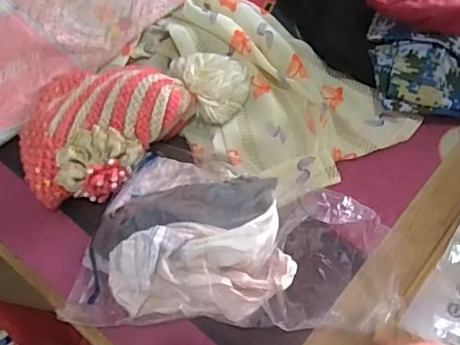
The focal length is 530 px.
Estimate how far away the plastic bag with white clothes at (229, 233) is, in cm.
59.2
